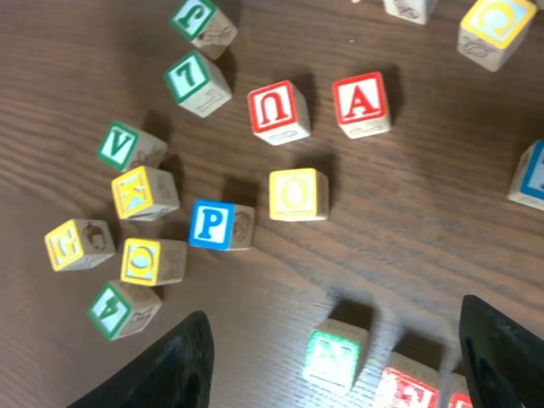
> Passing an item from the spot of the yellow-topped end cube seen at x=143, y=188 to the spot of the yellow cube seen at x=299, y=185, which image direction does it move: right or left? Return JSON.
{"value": "right"}
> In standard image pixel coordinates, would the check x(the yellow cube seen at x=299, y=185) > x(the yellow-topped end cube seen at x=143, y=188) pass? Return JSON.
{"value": "yes"}
